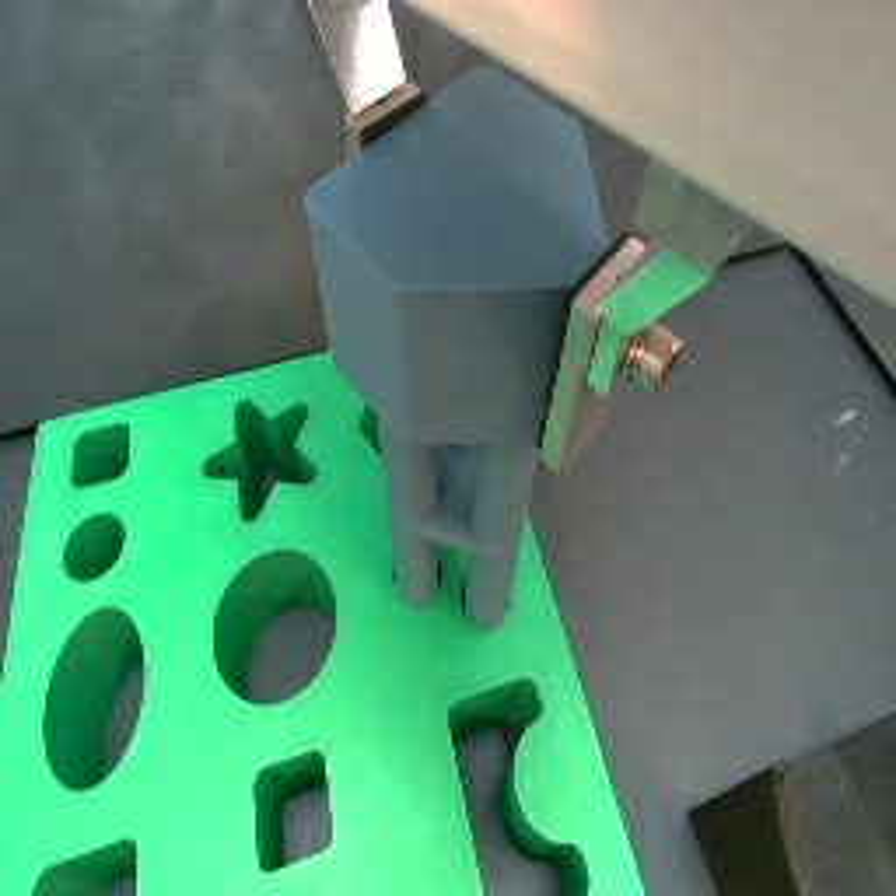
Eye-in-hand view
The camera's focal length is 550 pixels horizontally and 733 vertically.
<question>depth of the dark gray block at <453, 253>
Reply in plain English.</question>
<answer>About 12.5cm.</answer>
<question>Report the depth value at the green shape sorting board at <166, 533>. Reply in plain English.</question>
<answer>Maybe 25.5cm.</answer>
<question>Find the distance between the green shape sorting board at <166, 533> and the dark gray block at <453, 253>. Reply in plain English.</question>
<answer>It's about 19.5cm.</answer>
